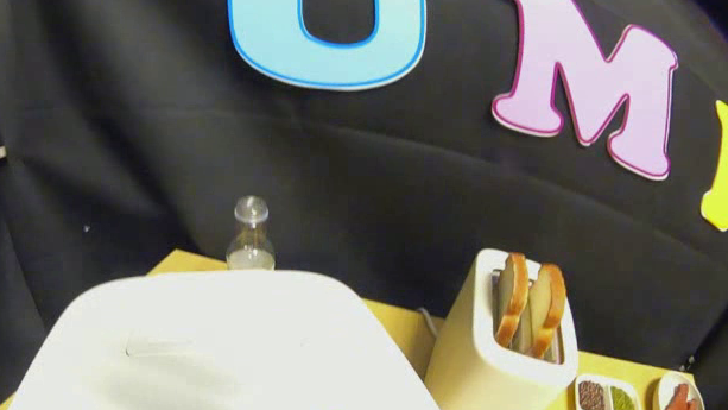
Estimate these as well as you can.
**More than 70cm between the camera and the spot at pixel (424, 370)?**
no

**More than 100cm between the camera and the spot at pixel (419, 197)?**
no

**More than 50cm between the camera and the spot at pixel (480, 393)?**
no

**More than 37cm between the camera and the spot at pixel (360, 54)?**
yes

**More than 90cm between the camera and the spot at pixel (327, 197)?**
no

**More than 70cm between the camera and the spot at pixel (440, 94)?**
no

